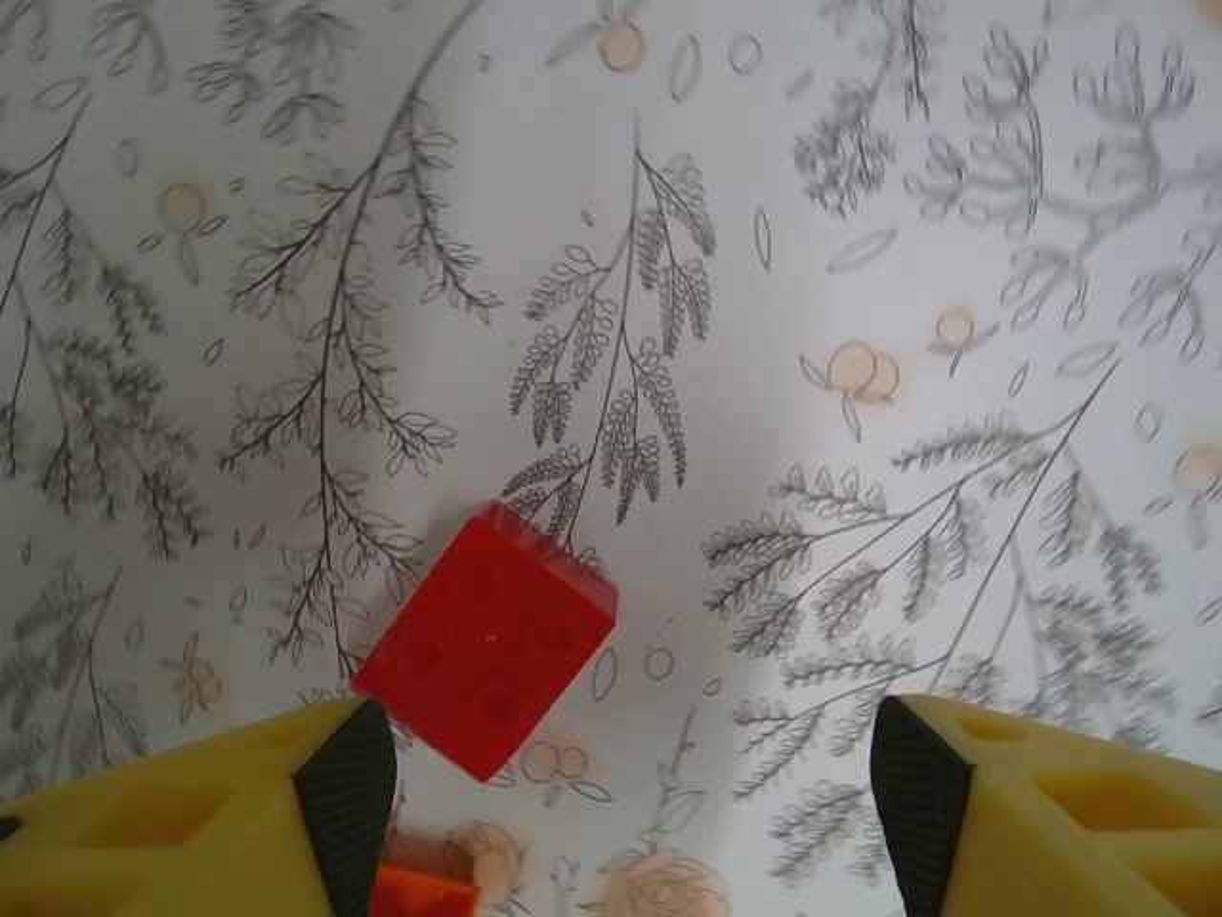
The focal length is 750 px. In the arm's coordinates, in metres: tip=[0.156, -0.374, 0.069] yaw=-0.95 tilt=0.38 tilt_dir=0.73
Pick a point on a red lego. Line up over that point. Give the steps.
Red lego: at (506, 619)
Where the gripper would land: (641, 613)
Gap right in the image ≈ -0.023 m
Gap up in the image ≈ 0.005 m
Image right, in the arm's axes = (cos(yaw), sin(yaw)) = (cos(-0.95), sin(-0.95)) = (0.582, -0.813)
Image up, in the arm's axes = (-sin(yaw), cos(yaw)) = (0.813, 0.582)
Move = gap right × image right + gap up × image up = -0.023 × (0.582, -0.813) + 0.005 × (0.813, 0.582) = (-0.009, 0.022) m
Goal = tip + move = (0.156, -0.374) + (-0.009, 0.022) = (0.147, -0.352) m
Distance to move = √((-0.009)² + 0.022²) = 0.024 m
Lined up already (within 0.02 m)? 0.024 ≥ 0.02, so no
